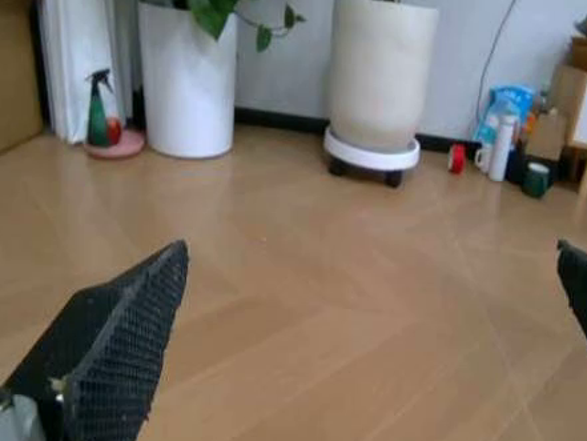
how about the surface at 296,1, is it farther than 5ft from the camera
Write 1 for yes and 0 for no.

1

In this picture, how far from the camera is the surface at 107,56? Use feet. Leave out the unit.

5.8

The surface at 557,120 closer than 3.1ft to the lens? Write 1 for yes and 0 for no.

0

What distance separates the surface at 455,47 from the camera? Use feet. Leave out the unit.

6.6

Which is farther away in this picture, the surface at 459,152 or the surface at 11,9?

surface at 459,152

